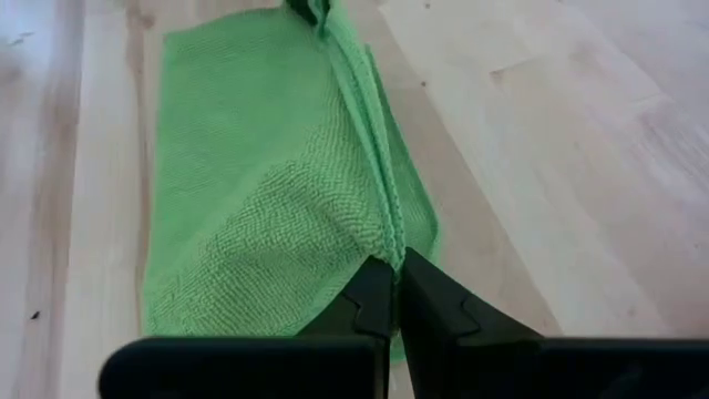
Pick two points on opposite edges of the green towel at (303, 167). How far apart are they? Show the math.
Physical span ≈ 15.9 cm
Edges: (155, 167), (413, 167)
Span in pixels = 413 - 155 = 258 px
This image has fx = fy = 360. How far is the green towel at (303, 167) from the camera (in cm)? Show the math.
Distance = focal length · physical span / span in pixels = 360 · 15.9 / 258 = 22.2 cm
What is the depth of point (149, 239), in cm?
20.2
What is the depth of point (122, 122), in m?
0.245
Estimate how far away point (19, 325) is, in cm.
18.4
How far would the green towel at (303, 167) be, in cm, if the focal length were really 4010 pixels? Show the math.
Distance = focal length · physical span / span in pixels = 4010 · 15.9 / 258 = 247.1 cm
